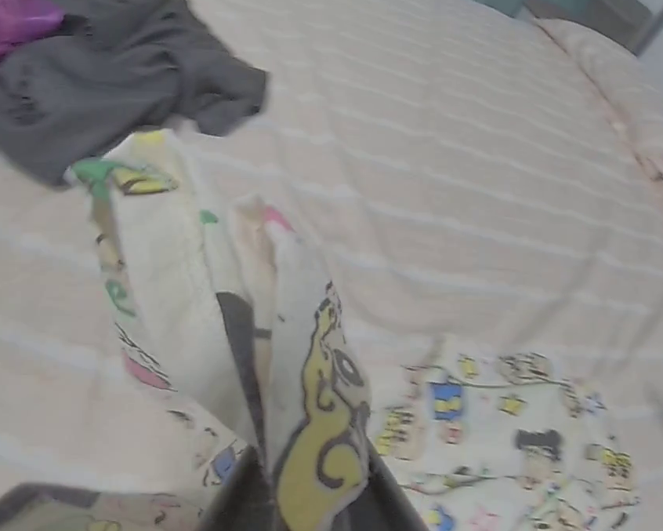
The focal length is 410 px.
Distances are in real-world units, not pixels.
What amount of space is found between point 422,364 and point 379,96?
0.391 m

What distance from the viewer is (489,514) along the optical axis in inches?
11.53

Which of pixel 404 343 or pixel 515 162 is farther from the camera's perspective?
pixel 515 162

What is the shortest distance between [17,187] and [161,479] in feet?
0.912

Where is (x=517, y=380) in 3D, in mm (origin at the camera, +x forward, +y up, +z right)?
(372, -113, 178)

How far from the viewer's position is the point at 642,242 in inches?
23.81

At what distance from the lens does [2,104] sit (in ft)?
0.975

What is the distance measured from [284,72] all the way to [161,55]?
195mm

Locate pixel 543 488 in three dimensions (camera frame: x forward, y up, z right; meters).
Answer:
(0.314, -0.197, 0.184)

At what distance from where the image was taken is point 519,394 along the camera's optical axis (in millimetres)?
356

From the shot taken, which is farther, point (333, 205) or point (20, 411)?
point (333, 205)

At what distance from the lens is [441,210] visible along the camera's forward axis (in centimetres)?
47.3

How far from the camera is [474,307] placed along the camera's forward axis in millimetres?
413

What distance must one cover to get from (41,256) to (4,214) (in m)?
0.059

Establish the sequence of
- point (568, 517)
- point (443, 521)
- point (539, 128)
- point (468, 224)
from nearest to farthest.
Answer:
point (443, 521) → point (568, 517) → point (468, 224) → point (539, 128)

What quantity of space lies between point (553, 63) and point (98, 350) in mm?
1212

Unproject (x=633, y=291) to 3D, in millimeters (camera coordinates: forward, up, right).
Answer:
(527, -50, 447)

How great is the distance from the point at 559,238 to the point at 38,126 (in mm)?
622

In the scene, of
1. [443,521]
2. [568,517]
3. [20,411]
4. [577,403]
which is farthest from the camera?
[577,403]

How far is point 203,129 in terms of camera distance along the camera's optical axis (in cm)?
41.2

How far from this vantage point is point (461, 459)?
309 mm

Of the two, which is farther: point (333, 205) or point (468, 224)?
point (468, 224)

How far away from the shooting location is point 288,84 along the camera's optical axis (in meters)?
0.504
